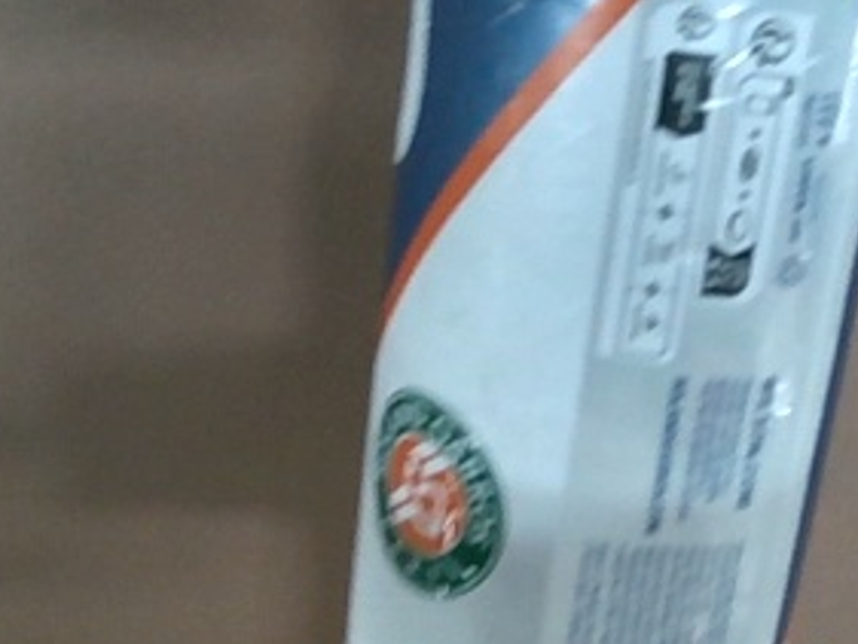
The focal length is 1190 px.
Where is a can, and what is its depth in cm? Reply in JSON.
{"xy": [661, 38], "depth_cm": 13.9}
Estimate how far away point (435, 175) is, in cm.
15.4
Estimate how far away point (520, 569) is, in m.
0.158
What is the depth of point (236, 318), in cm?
22.4
